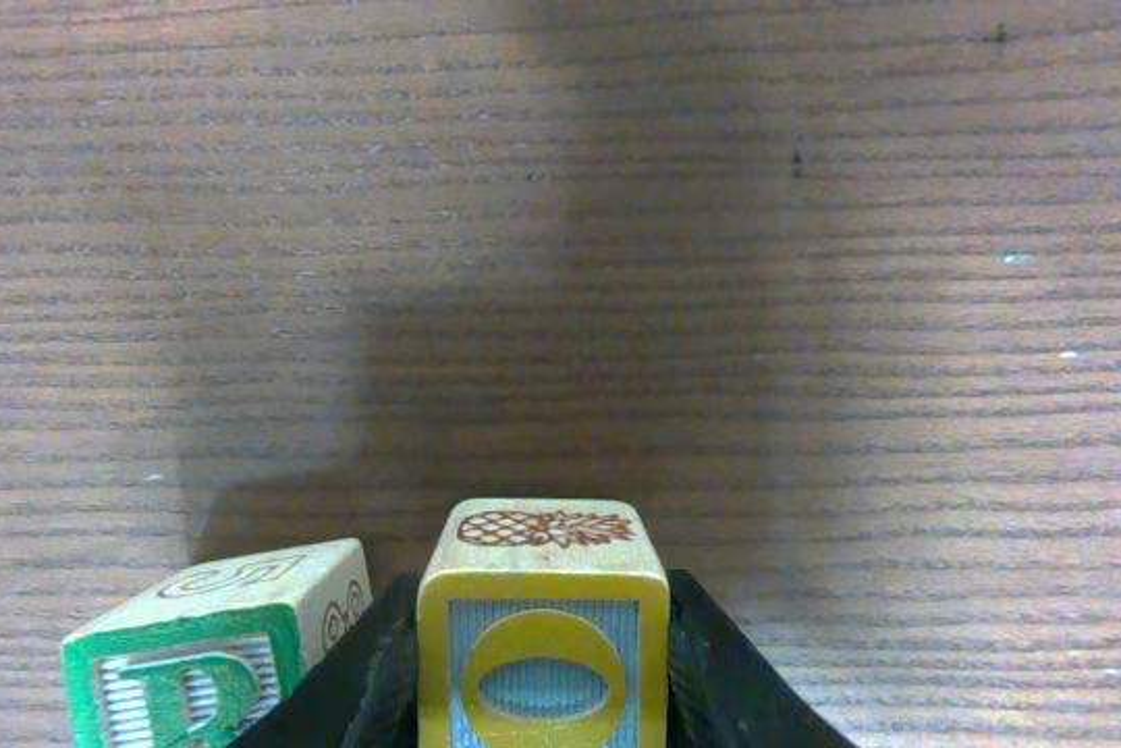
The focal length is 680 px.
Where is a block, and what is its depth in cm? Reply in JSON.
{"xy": [540, 609], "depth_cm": 7.8}
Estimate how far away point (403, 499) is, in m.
0.111
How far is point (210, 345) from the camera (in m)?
0.111
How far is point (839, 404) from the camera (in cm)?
10.9
